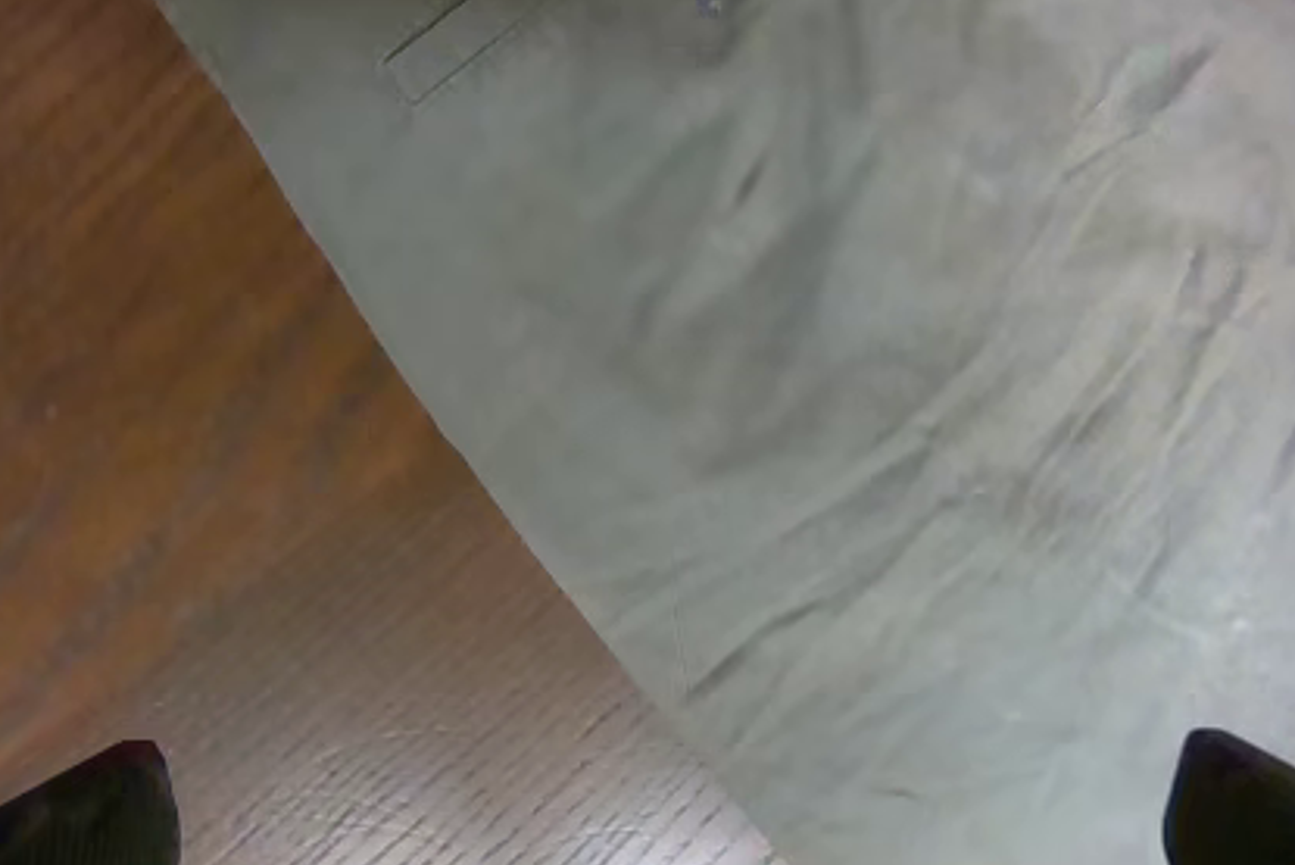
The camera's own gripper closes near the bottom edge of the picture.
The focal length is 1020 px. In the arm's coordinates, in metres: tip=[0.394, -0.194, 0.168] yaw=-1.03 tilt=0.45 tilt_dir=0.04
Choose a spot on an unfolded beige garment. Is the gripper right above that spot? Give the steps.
Unfolded beige garment: at (984, 426)
Spot straight below the gripper: (512, 562)
Error right in the image ≈ 0.123 m
Error up in the image ≈ 0.036 m
Image right, in the arm's axes = (cos(yaw), sin(yaw)) = (cos(-1.03), sin(-1.03)) = (0.515, -0.857)
Image up, in the arm's axes = (-sin(yaw), cos(yaw)) = (0.857, 0.515)
Move = error right × image right + error up × image up = 0.123 × (0.515, -0.857) + 0.036 × (0.857, 0.515) = (0.094, -0.087) m
New position = tip + move = (0.394, -0.194) + (0.094, -0.087) = (0.488, -0.281) m
Distance to move = √(0.094² + (-0.087)²) = 0.128 m
Lined up (within 0.02 m)? 0.128 ≥ 0.02, so no
